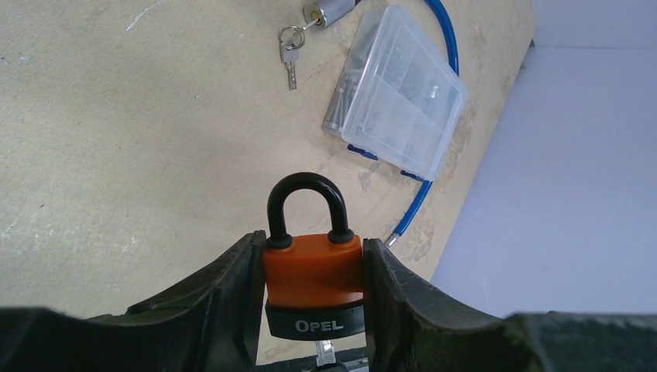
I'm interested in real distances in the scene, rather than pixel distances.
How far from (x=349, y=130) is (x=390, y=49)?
0.291 feet

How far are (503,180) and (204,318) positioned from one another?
74.3 centimetres

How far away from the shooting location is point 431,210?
58.8 centimetres

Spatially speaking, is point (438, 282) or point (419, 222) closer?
point (419, 222)

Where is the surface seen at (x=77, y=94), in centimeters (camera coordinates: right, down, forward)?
(-14.9, -5.5, 19.1)

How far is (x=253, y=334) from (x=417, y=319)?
7.6cm

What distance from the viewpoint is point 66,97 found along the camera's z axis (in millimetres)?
188

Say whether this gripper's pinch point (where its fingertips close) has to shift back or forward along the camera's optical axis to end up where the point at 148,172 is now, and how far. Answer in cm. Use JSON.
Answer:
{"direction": "forward", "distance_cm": 8.3}

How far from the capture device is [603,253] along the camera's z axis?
0.57 m

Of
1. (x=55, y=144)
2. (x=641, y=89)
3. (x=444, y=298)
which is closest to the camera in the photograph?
(x=444, y=298)

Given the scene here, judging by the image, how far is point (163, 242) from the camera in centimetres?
25.5

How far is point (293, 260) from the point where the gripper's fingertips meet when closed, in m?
0.02

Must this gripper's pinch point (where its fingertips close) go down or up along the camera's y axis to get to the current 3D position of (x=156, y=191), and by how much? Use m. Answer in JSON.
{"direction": "up", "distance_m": 0.023}

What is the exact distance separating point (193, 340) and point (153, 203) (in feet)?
0.67

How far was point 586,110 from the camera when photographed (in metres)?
0.65

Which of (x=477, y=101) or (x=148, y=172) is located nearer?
(x=148, y=172)

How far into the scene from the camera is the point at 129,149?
219 mm

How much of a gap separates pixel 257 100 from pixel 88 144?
12.3 centimetres

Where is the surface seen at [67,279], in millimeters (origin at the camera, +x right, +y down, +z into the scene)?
(-175, 59, 216)

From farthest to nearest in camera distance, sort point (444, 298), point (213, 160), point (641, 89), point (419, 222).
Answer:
point (641, 89)
point (419, 222)
point (213, 160)
point (444, 298)

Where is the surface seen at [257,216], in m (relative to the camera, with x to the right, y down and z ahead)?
(-0.072, 0.026, 0.313)

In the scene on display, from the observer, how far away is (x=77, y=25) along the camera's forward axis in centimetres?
18.2

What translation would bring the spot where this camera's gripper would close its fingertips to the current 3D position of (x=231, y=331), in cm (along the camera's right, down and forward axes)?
(-2.0, 1.4, -5.9)

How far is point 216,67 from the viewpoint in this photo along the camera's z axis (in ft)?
0.80

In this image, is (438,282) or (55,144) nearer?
(55,144)

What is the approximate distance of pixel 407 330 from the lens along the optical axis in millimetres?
66

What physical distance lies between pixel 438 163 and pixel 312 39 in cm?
24.2
